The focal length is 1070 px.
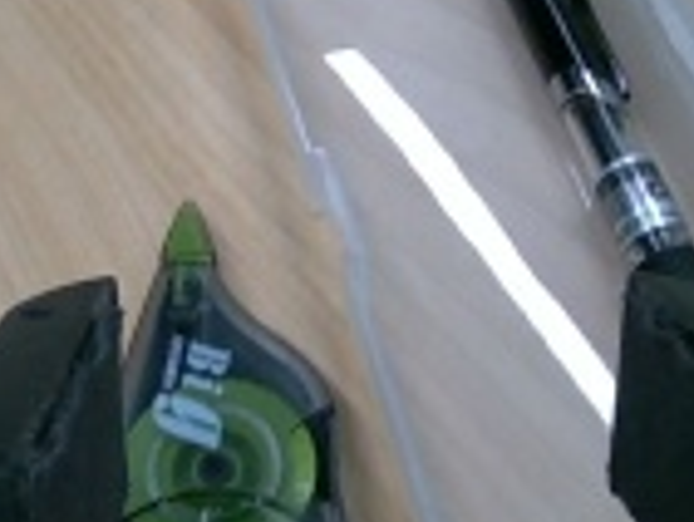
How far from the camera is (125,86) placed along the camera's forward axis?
22.2 cm

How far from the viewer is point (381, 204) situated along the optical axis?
20.6 centimetres

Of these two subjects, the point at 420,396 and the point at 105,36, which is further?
the point at 105,36

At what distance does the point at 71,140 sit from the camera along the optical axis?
0.215 meters

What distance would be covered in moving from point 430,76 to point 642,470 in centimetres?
13.8

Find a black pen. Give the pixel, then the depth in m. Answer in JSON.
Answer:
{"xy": [578, 100], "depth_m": 0.207}

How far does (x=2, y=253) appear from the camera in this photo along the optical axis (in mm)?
202

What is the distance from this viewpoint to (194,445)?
0.541ft

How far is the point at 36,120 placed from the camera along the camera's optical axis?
0.715ft

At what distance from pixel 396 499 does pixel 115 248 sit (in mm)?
71

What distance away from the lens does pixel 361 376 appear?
0.188m

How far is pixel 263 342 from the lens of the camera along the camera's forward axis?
0.578ft

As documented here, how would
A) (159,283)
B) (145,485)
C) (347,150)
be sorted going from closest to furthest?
1. (145,485)
2. (159,283)
3. (347,150)

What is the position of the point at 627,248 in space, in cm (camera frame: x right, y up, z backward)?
(4.9, 0.2, -19.2)

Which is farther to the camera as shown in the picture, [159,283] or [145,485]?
[159,283]

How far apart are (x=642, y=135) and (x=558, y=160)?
0.056ft

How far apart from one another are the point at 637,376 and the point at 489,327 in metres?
0.096

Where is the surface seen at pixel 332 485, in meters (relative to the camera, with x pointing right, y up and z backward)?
(-0.002, -0.034, -0.164)
